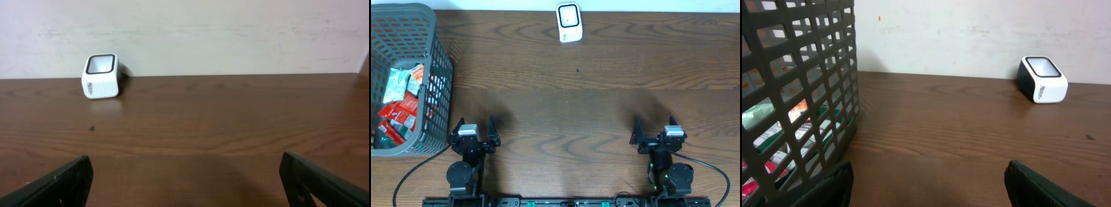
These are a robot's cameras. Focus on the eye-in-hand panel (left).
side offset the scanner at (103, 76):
20.5 cm left.
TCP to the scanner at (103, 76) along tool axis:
38.7 cm.
